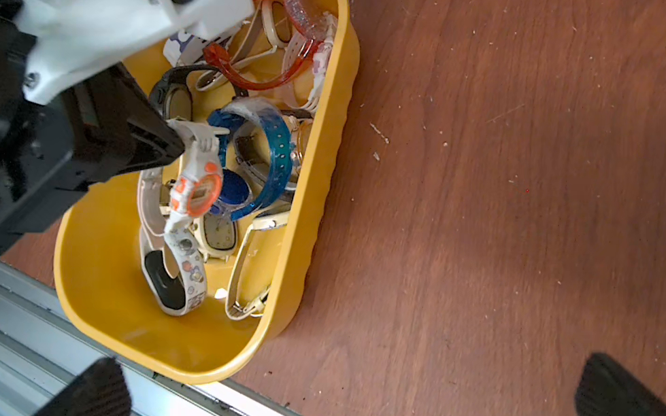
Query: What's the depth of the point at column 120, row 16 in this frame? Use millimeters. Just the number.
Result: 166
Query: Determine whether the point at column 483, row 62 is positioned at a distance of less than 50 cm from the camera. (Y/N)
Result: Y
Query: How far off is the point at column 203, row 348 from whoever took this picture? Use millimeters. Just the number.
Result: 299
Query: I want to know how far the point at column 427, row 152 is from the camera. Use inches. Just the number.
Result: 11.7
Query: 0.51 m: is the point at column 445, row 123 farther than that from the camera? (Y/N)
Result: N
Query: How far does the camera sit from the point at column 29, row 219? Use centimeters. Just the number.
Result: 18.3
